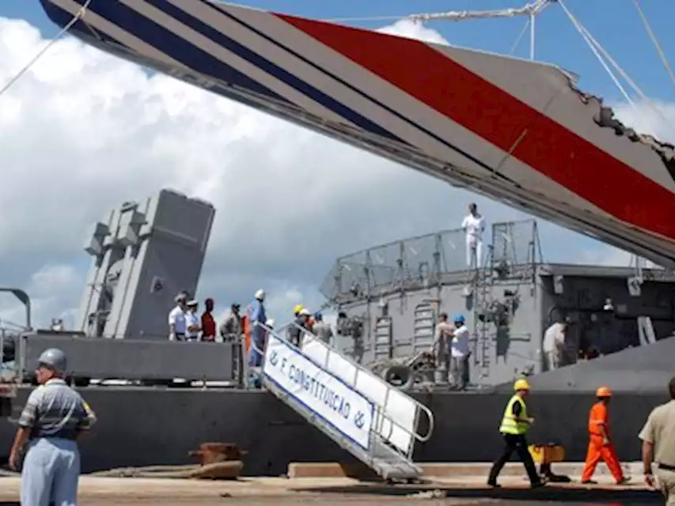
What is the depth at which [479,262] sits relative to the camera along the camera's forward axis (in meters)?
22.9

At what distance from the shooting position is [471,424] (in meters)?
19.5

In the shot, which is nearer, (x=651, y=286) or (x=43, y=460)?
(x=43, y=460)

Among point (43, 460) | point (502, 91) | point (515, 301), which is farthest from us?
point (515, 301)

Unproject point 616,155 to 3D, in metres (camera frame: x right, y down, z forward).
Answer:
(3.44, -1.21, 15.72)

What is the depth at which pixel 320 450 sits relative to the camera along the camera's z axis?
61.1 feet

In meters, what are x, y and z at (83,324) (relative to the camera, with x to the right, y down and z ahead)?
(-4.44, 1.25, 22.10)

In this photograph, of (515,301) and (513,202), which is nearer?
(513,202)

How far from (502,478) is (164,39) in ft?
28.2

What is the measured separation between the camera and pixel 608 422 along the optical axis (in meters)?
17.8

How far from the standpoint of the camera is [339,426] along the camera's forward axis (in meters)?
17.0

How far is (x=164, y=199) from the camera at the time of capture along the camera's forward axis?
20.7 m

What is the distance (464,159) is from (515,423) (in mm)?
3727

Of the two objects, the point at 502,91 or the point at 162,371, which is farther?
the point at 162,371

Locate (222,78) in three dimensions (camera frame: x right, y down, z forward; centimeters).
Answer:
(-129, -196, 1422)

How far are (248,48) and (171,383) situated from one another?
6.13m

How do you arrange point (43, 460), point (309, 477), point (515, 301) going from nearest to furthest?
point (43, 460)
point (309, 477)
point (515, 301)

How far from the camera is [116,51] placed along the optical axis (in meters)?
14.0

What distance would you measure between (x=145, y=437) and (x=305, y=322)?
3802 millimetres

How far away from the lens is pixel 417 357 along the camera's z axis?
71.3 ft

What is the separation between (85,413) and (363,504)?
6.65 m

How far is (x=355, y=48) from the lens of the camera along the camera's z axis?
14.3m

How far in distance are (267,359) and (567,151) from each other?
545cm
